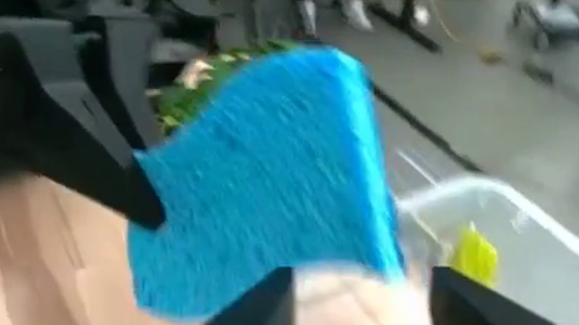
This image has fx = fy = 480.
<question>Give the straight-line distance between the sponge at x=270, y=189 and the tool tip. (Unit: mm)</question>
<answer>From the end effector fingertips to the sponge at x=270, y=189 it is 52 millimeters.</answer>
